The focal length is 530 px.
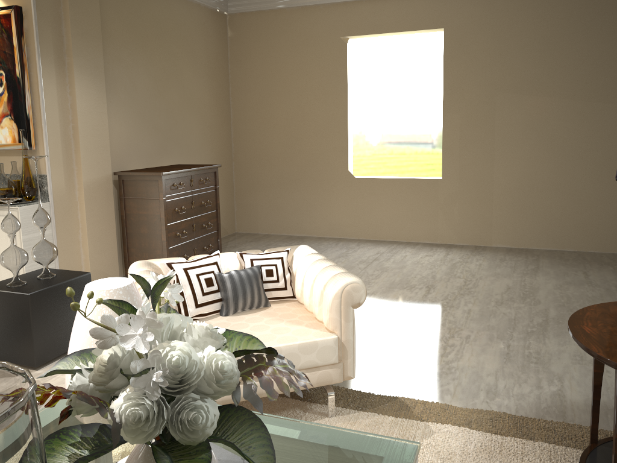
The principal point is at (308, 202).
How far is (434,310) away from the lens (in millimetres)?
3189

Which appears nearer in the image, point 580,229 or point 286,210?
point 580,229

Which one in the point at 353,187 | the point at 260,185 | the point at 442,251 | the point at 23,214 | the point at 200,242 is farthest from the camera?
the point at 260,185

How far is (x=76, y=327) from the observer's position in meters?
1.39

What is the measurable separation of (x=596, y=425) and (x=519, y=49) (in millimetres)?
3554

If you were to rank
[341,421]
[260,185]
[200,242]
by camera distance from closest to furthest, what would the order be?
[341,421] < [200,242] < [260,185]

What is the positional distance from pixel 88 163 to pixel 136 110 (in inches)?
28.3

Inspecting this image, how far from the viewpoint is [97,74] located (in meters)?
3.70

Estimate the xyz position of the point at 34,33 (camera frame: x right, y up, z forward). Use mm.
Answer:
(-1687, 1043, 3286)

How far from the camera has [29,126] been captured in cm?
335

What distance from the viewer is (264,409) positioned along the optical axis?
2.09 m

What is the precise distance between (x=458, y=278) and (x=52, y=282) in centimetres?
265

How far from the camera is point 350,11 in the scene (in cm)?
499

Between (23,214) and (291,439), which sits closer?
(23,214)

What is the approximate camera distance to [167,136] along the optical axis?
4563mm

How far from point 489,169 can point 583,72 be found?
108cm

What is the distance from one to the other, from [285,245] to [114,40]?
7.55 ft

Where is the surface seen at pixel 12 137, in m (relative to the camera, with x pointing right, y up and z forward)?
(-1.89, 0.42, 3.41)

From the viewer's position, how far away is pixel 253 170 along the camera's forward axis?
18.3ft

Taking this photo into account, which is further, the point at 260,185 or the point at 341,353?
the point at 260,185

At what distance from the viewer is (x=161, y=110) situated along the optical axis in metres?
4.48

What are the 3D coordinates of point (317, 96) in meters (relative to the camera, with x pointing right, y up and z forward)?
(0.09, 1.04, 5.22)

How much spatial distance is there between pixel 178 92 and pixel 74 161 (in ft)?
4.49
